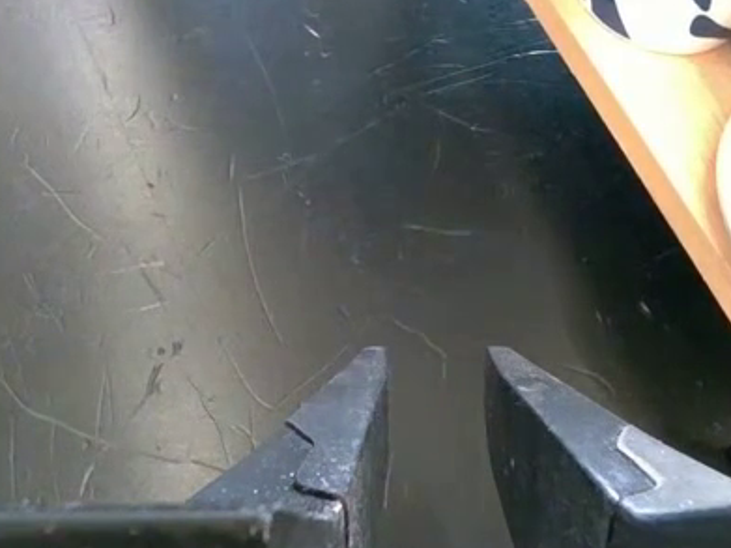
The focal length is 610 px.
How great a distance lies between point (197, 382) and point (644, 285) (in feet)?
0.524

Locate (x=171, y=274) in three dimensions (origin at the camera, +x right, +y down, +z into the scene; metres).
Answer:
(-0.067, 0.000, 0.213)

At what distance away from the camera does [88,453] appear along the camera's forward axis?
188 millimetres

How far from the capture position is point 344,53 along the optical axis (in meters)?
0.257

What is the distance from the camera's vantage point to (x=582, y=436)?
72 mm

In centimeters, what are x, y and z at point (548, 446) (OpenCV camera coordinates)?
(2.4, 2.2, 7.8)

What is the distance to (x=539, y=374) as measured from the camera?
93mm

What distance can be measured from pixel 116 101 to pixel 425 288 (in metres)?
0.143

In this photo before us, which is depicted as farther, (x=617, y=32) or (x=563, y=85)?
(x=563, y=85)

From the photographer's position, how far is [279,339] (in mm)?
205

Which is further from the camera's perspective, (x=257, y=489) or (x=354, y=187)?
(x=354, y=187)

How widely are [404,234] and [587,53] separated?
8.7 cm

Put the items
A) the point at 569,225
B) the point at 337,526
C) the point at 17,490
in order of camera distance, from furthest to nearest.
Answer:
the point at 569,225 > the point at 17,490 > the point at 337,526

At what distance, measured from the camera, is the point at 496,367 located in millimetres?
100

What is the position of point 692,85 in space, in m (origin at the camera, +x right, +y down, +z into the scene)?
(0.106, -0.061, 0.192)

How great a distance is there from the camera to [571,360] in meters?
0.205

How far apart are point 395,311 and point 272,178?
6.9 centimetres

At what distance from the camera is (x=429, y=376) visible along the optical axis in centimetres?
20.1

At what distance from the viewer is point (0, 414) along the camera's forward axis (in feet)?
0.630

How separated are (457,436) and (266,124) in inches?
5.44

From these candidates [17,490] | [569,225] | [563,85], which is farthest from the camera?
[563,85]

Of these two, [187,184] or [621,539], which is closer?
[621,539]

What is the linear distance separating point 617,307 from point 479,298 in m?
0.050
